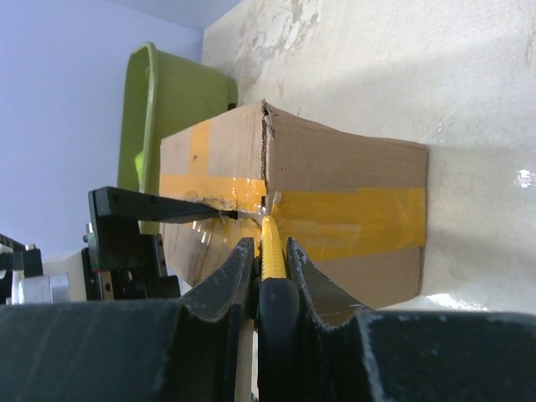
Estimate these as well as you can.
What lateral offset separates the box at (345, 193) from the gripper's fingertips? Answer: right: 5.4 cm
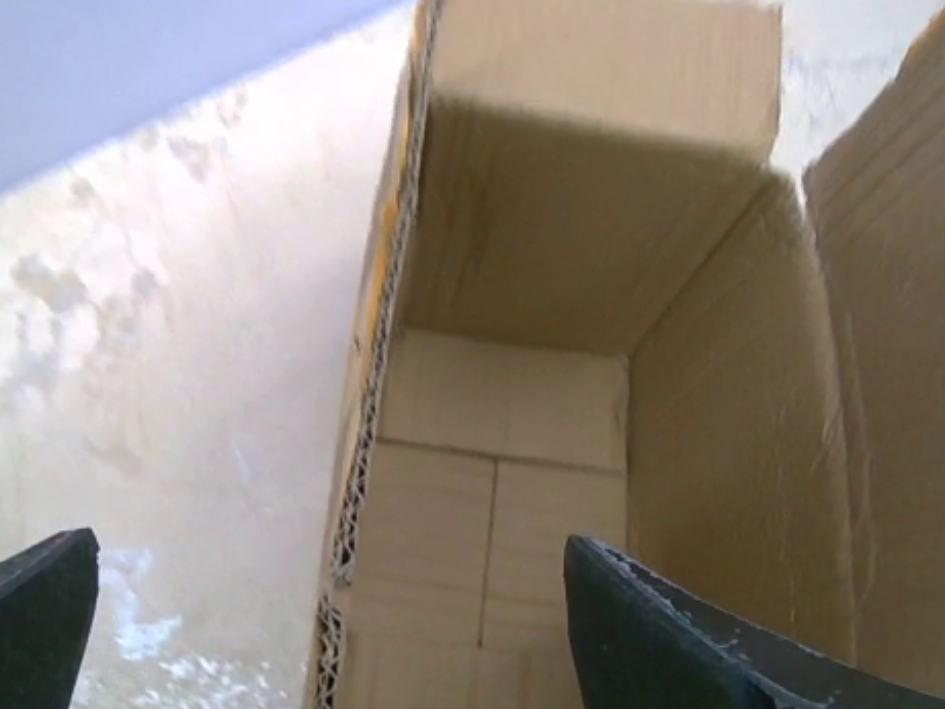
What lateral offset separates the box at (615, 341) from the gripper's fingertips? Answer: right: 14.6 cm
